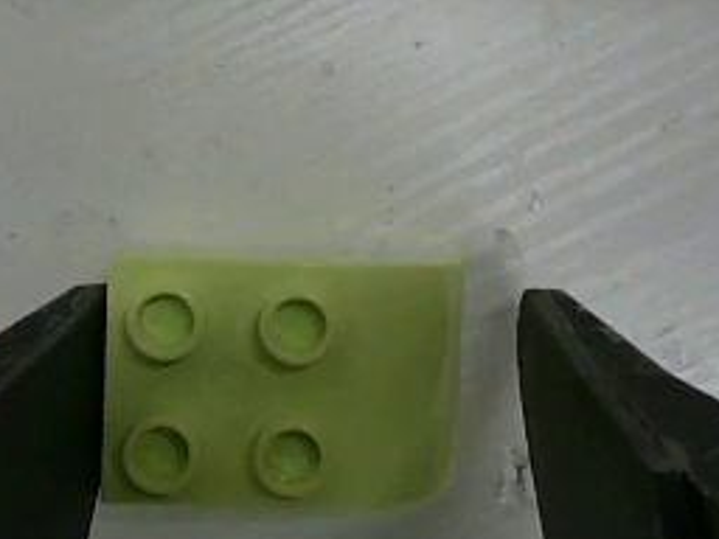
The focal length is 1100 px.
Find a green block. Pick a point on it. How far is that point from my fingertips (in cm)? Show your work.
Where the fingertips would meet: at (334, 312), depth ≈ 14.9 cm
Green block: at (273, 386), depth ≈ 13.7 cm
Ahead = object depth - fingertip depth = 13.7 - 14.9 = -1.2 cm
Right of the fingertips ≈ -0.7 cm
Down from the fingertips ≈ 0.8 cm
Straight-line distance = sqrt(ahead^2 + right^2 + down^2) = sqrt((-1.2)^2 + (-0.7)^2 + 0.8^2) = 1.6 cm
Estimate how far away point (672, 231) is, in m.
0.160
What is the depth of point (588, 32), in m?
0.159
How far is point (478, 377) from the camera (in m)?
0.158
